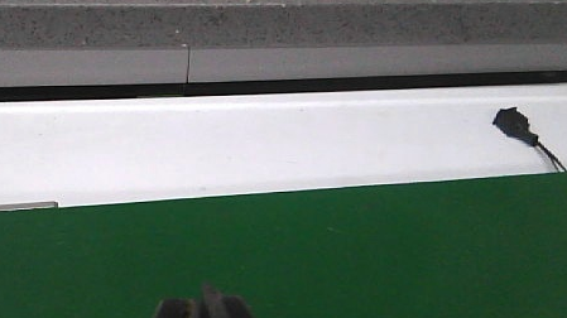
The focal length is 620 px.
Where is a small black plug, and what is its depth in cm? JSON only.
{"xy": [508, 120], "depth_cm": 55.8}
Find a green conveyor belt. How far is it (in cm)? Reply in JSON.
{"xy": [424, 293], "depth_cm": 35.6}
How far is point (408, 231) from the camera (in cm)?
38.7
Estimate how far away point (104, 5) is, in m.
0.493
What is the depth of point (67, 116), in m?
0.546
